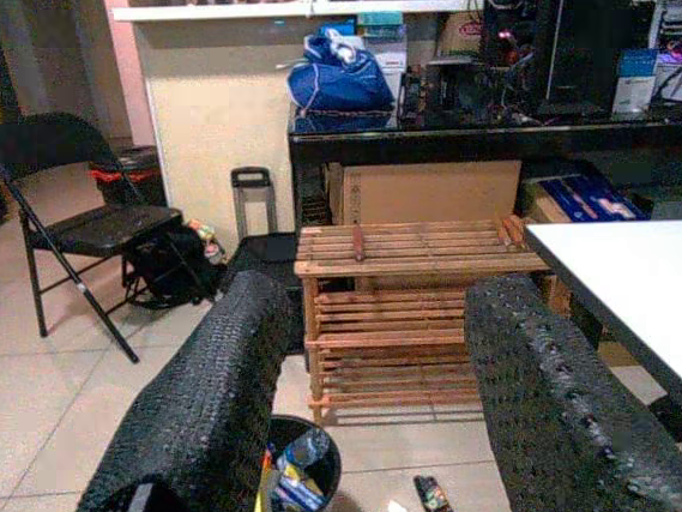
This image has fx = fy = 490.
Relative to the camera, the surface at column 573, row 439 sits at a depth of 6 cm.
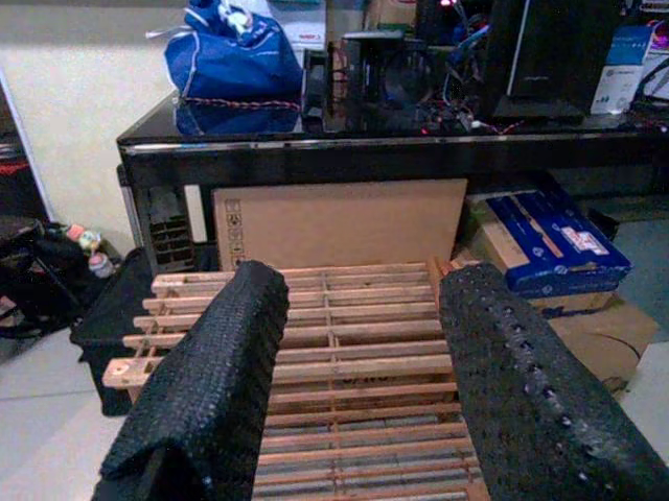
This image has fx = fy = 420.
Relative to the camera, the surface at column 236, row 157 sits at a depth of 63 cm.
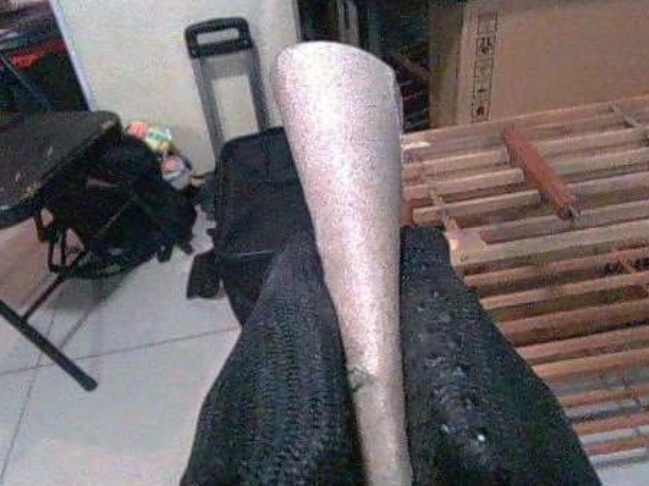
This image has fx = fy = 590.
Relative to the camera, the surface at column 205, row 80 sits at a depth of 123 cm.
